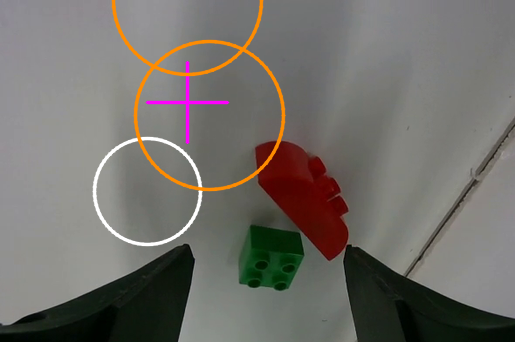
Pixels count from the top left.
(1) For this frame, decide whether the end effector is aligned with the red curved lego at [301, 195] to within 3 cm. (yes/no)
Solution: yes
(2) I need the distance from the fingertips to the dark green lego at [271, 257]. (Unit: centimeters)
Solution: 4.4 cm, roughly.
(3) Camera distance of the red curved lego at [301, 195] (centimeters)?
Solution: Somewhere near 15.3 cm.
